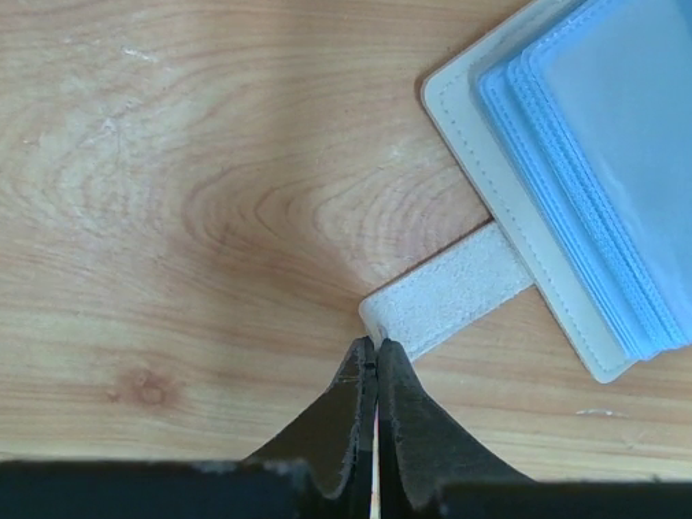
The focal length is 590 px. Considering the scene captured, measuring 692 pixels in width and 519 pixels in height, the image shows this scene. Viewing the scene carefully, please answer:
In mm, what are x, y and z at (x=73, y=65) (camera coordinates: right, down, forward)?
(-57, -41, 129)

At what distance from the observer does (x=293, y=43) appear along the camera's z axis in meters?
0.134

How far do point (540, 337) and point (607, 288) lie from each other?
2.3 cm

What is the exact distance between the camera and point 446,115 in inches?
5.62

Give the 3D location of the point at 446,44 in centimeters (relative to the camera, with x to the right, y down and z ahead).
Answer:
(2.4, -5.0, 13.9)

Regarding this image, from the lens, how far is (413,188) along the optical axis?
0.485 feet

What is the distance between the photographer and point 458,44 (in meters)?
0.140

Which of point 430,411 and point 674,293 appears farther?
point 674,293

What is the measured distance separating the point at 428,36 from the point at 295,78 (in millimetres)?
32

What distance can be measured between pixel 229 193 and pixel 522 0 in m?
0.083

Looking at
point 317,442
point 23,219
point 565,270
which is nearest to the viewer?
point 317,442

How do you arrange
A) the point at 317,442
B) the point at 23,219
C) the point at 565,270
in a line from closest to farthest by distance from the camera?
1. the point at 317,442
2. the point at 23,219
3. the point at 565,270

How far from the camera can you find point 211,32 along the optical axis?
0.430 feet

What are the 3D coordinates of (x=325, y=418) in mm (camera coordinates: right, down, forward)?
(-3, 25, 93)

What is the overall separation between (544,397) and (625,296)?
0.129ft

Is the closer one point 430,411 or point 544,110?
point 430,411

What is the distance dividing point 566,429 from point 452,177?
0.291 ft

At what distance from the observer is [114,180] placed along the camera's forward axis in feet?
0.448

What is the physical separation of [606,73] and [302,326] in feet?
0.315

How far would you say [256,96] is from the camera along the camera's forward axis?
0.136 m

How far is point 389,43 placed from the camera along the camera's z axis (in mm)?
137

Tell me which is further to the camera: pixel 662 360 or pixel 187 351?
pixel 662 360

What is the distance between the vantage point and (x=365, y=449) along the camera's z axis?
83 millimetres
